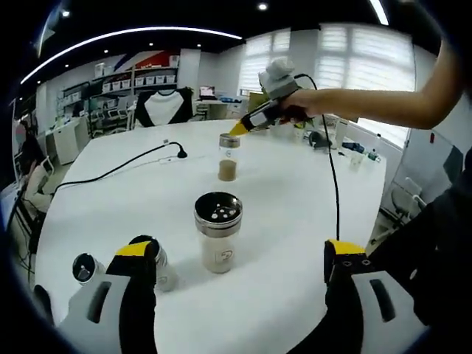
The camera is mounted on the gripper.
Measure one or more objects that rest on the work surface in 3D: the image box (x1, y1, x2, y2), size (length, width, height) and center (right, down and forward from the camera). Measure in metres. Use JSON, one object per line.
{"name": "glass shaker jar", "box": [194, 192, 243, 274], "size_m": [0.050, 0.049, 0.122], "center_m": [-0.024, 0.087, 0.194]}

